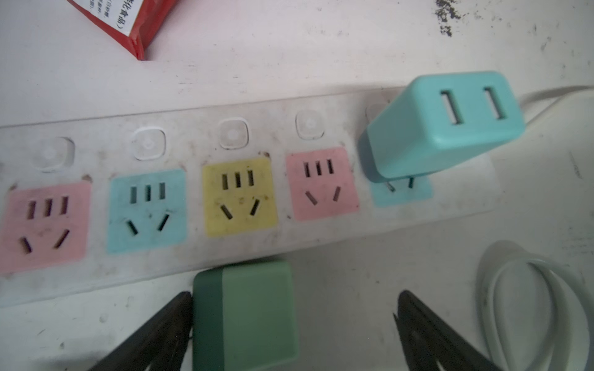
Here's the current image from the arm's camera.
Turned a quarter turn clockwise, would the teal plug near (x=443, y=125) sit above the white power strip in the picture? no
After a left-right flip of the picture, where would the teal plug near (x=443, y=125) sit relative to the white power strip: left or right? left
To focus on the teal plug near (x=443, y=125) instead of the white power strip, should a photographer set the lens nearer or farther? nearer
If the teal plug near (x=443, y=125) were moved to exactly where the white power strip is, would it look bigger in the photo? no
